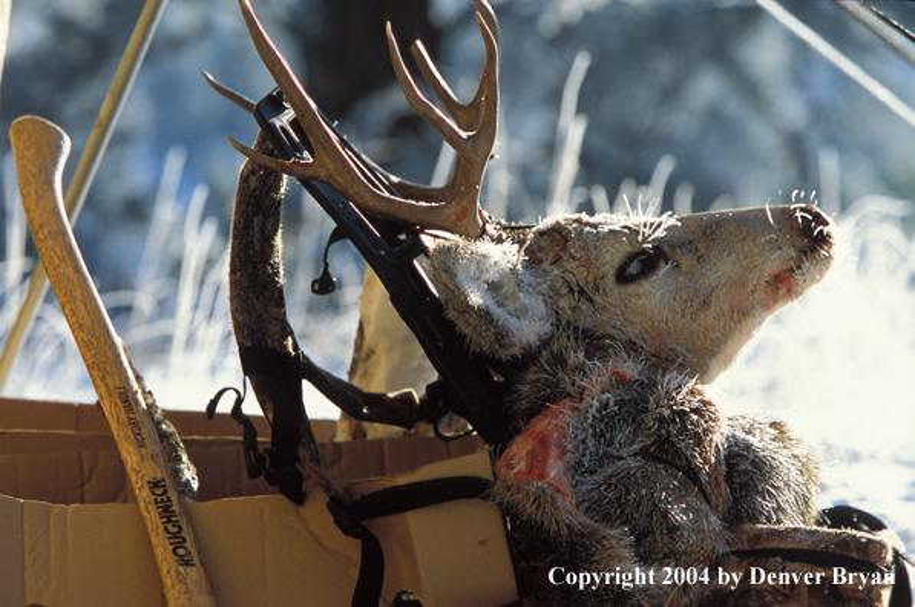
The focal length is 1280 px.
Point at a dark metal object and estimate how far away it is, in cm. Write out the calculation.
Pixel: (402, 282)
Endpoints: (270, 92), (509, 439)
Size in pixels = sqrt((509 - 270)^2 + (439 - 92)^2) = 421 px
True size ≈ 44.7 cm
Depth = focal length * true size / size in pixels = 1280 * 44.7 / 421 = 135.9 cm
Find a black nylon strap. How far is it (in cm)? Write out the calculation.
Pixel: (417, 495)
Endpoints: (347, 509), (491, 482)
Size in pixels = sqrt((491 - 347)^2 + (509 - 482)^2) = 147 px
True size ≈ 14.4 cm
Depth = focal length * true size / size in pixels = 1280 * 14.4 / 147 = 125.4 cm
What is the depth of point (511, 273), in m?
1.401
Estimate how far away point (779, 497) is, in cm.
133.1
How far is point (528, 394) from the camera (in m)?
1.358
